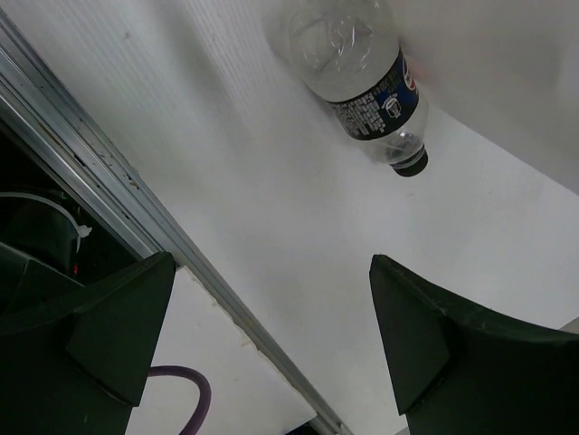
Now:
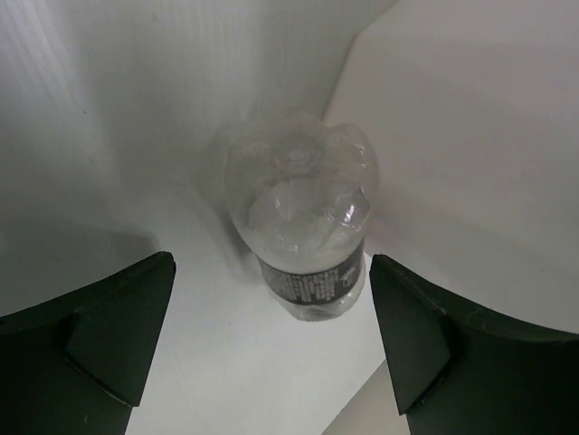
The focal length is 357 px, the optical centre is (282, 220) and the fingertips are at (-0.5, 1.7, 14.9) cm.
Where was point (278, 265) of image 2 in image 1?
[329, 97]
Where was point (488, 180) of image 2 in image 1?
out of view
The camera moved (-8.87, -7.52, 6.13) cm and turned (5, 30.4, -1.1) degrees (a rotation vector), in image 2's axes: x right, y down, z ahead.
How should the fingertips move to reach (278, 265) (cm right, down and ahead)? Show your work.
Match in image 1: (329, 97)
Lens distortion: small
Corrected for the turn = (329, 97) rotated by (-5, -30.4, 1.1) degrees = (135, 123)
Parallax in x = 135 - 278 = -143 px
Pixels from centre = 135 - 282 = -147 px
Depth = (focal length · move right - pixels from centre · move ahead) / parallax = (357 · (-8.87) - (-147) · 6.13) / (-143) = (-3166.59 - (-901.11)) / (-143) = -2265.48 / (-143) = 15.8 cm
Right of the camera = (x - centre x) · depth / focal length = (278 - 282) · 15.8 / 357 = -0.2 cm
Down from the camera = (y - centre y) · depth / focal length = (265 - 220) · 15.8 / 357 = 2.0 cm
Offset = (right, down, depth) - fingertips = (-0.2, 2.0, 15.8) - (-0.5, 1.7, 14.9) = (0.3, 0.3, 0.9) cm
Is that point where the fingertips would close? yes
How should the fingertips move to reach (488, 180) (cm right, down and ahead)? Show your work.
Match in image 1: out of view, so can't triangulate
Estimated depth ≈ 13.2 cm
Right of the camera = (x - centre x) · depth / focal length = (488 - 282) · 13.2 / 357 = 7.6 cm
Down from the camera = (y - centre y) · depth / focal length = (180 - 220) · 13.2 / 357 = -1.5 cm
Offset = (right, down, depth) - fingertips = (7.6, -1.5, 13.2) - (-0.5, 1.7, 14.9) = (8.1, -3.2, -1.7) cm
Is that point where the fingertips would close? no
